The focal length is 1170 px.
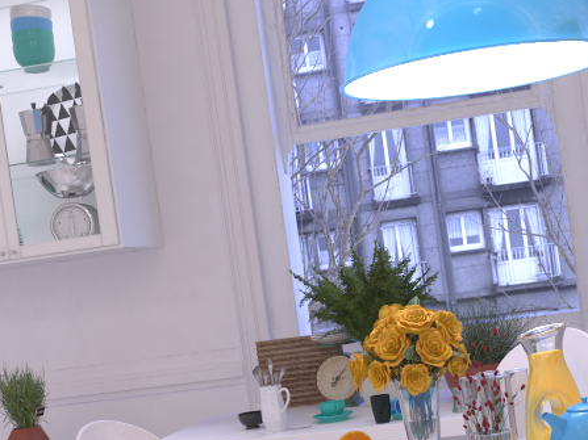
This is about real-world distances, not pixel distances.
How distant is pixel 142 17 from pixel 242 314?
1.16m

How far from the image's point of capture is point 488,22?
211 centimetres

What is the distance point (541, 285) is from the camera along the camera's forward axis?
7306 mm

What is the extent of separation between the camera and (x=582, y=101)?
406 centimetres

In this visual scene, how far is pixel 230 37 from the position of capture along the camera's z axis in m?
4.37

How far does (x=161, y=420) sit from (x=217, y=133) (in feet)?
3.59

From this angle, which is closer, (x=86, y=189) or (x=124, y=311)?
(x=86, y=189)

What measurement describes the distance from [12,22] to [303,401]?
163cm

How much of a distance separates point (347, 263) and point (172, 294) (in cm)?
335

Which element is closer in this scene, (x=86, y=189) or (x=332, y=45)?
(x=86, y=189)

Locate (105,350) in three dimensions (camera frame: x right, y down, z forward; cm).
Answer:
(-71, 49, 443)

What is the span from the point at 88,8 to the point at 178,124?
55 cm

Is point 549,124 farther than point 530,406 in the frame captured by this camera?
Yes

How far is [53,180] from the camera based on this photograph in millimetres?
4065

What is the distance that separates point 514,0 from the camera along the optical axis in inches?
83.7

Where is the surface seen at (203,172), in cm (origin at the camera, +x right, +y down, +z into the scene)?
(-33, -17, 435)

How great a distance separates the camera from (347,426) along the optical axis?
3.24 m

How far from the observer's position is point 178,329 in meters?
4.37

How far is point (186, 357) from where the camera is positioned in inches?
171

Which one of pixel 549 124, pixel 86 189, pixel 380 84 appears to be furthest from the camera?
pixel 549 124

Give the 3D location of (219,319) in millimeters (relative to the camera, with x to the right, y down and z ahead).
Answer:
(-276, 371, 4327)

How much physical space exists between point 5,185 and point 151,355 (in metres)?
0.82

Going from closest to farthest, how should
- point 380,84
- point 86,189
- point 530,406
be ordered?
point 530,406 → point 380,84 → point 86,189
